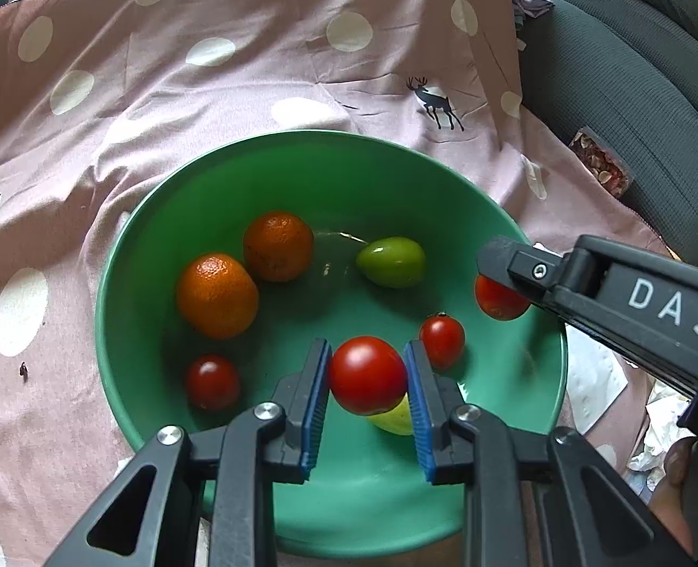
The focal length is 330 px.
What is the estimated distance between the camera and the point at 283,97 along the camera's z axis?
1.061 feet

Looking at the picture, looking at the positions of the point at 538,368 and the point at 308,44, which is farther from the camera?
the point at 308,44

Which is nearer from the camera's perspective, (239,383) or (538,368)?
(538,368)

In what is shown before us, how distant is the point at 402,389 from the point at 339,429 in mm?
71

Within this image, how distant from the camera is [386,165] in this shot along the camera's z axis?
0.188 metres

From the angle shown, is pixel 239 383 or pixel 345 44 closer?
pixel 239 383

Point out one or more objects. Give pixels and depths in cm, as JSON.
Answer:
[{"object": "green bowl", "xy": [167, 238], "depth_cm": 14.0}, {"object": "pale green fruit", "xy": [395, 421], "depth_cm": 14.2}, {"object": "glossy red tomato", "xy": [367, 375], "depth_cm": 10.4}, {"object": "darker green oval fruit", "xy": [390, 262], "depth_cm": 19.6}]

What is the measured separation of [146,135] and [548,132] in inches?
22.15

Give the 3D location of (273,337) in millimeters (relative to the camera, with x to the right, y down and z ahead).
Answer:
(-43, 31, 181)

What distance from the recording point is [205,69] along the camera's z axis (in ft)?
1.015

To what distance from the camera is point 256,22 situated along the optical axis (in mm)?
337

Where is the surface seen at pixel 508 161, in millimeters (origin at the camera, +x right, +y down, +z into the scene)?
(206, -158, 368)

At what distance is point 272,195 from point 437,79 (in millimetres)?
361

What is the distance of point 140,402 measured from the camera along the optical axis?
0.092 m

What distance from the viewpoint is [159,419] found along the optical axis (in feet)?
0.328

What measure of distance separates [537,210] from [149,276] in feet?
1.279

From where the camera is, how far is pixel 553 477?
0.056m

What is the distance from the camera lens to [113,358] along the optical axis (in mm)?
88
